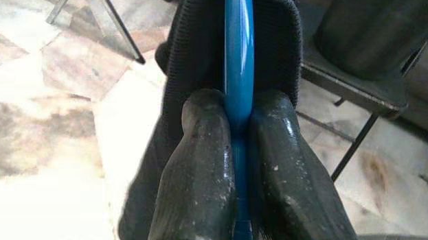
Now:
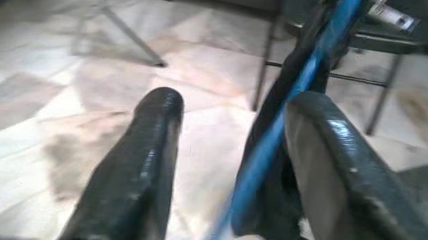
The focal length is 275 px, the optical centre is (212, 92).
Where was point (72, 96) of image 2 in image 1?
[33, 65]
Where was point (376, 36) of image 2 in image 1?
[361, 91]
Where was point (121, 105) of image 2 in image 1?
[83, 90]
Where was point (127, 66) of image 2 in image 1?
[103, 51]
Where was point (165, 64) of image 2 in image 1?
[144, 61]
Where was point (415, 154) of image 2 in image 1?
[366, 218]
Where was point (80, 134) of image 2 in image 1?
[27, 108]
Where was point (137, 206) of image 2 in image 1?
on the gripper
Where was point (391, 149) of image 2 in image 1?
[345, 207]
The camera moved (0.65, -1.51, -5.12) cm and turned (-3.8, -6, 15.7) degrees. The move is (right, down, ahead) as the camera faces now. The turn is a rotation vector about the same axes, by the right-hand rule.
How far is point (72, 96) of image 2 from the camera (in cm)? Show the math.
In image 1: (33, 65)
Lens distortion: small
With the camera's turn undone = (33, 65) rotated by (3.8, 6, -15.7) degrees = (68, 92)
Parallax in x = 68 - 72 = -4 px, too small to triangulate
Depth by eye: about 103.8 cm
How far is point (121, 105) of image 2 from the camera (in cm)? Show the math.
In image 1: (83, 90)
Lens distortion: small
With the camera's turn undone = (83, 90) rotated by (3.8, 6, -15.7) degrees = (118, 102)
Parallax in x = 118 - 121 = -3 px, too small to triangulate
Depth by eye: about 101.2 cm
